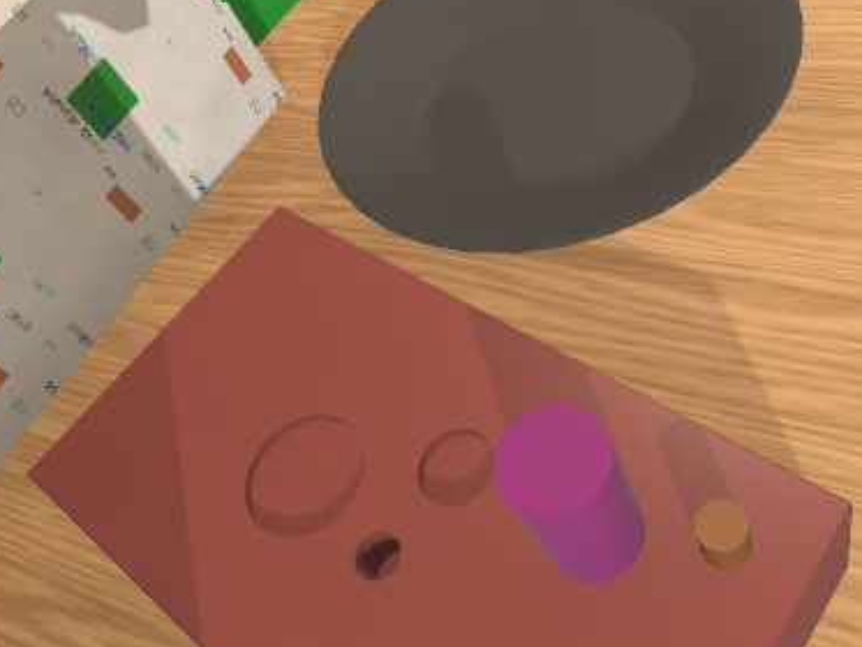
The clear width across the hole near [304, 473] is 3.5 centimetres.
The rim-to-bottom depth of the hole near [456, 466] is 0.4 centimetres.
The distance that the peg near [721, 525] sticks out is 1.2 centimetres.
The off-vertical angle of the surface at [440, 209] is 60 degrees.
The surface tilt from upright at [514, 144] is 90 degrees.
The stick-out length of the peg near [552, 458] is 4.2 centimetres.
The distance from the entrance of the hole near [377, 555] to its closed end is 1.5 centimetres.
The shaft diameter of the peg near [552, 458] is 2.5 centimetres.
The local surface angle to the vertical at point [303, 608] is 90 degrees.
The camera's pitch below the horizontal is 52 degrees.
